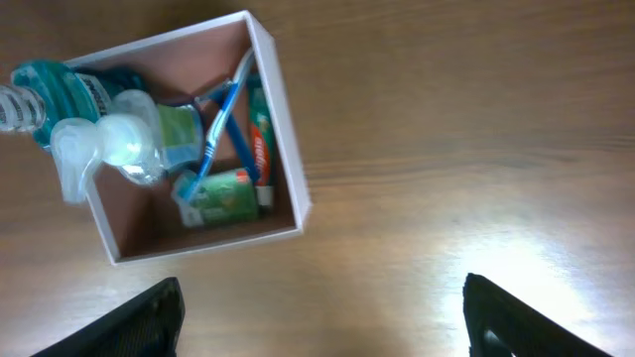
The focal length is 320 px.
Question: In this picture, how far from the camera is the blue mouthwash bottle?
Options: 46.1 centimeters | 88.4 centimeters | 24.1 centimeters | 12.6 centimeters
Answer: 24.1 centimeters

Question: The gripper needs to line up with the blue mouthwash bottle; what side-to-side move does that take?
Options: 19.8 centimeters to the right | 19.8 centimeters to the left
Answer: 19.8 centimeters to the left

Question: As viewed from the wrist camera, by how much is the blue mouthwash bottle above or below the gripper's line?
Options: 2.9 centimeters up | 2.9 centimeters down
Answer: 2.9 centimeters up

